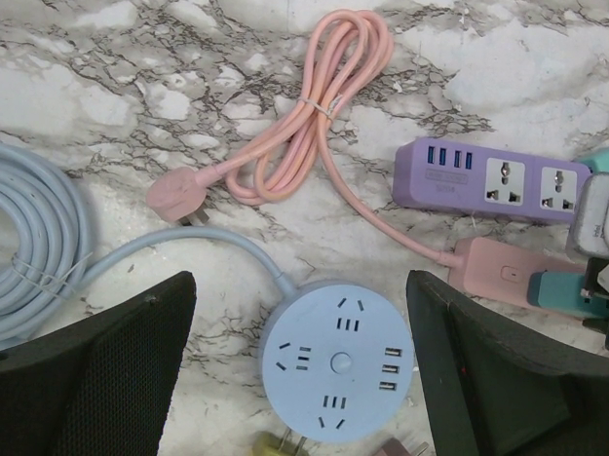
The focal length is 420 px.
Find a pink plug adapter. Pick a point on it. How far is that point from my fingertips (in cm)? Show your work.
Where the fingertips would meet: pixel (300, 280), depth ≈ 14.9 cm
Pink plug adapter: pixel (497, 270), depth ≈ 32.0 cm
Forward = object depth − fingertip depth = 32.0 − 14.9 = 17.1 cm
Right of the fingertips ≈ 14.1 cm
Down from the fingertips ≈ 1.4 cm
Total distance = √(forward² + right² + down²) = √(17.1² + 14.1² + 1.4²) = 22.2 cm
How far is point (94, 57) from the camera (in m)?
0.286
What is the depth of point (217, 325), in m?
0.298
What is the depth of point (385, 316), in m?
0.296
